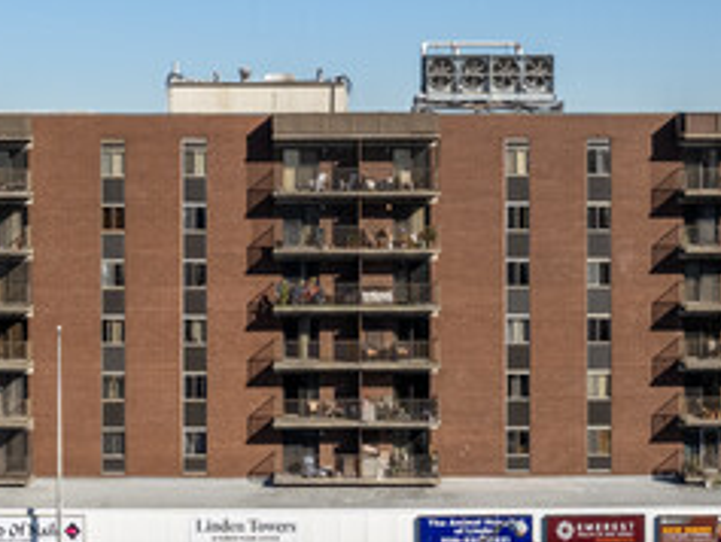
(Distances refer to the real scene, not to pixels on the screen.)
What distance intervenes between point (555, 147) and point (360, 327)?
11101 mm

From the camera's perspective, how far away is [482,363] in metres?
52.7

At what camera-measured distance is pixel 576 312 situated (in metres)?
52.9

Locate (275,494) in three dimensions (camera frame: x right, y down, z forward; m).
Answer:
(-3.50, 9.12, 50.88)

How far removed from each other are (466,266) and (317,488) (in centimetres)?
1115

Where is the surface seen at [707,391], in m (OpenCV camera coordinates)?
(14.67, 5.10, 53.67)

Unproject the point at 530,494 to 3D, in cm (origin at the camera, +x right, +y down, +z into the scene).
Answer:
(680, 896, 5039)

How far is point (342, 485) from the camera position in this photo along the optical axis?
171ft

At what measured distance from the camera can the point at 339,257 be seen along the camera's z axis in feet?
169

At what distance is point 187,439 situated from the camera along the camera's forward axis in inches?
2058

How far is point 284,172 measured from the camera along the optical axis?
5153 cm

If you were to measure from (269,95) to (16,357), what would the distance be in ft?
51.0

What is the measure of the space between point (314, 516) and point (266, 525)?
6.13 ft

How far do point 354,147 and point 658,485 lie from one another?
1894cm

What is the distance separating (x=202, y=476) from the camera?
172ft

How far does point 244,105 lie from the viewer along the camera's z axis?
54323 millimetres

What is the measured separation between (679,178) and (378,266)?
43.3 feet

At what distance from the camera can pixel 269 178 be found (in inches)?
2050
